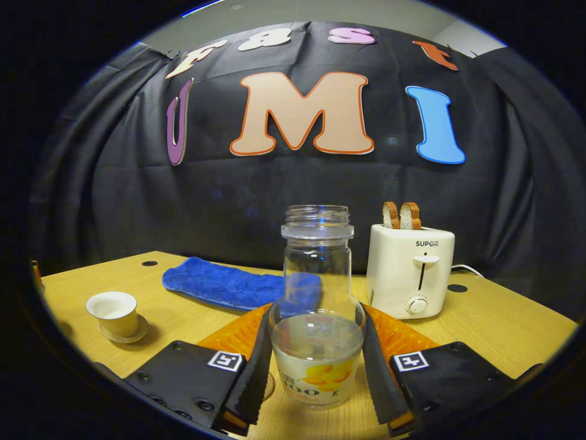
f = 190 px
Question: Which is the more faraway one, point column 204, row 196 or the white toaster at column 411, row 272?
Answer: Point column 204, row 196 is further.

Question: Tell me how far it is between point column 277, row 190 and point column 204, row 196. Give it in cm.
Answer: Close to 23.9 centimeters.

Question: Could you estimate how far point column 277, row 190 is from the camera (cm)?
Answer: The camera is 47.2 centimeters from point column 277, row 190.

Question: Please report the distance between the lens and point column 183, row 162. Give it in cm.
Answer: Estimated at 49.3 centimeters.

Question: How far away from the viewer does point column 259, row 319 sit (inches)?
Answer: It's roughly 4.4 inches from the lens.

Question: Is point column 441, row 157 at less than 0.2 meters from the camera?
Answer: No

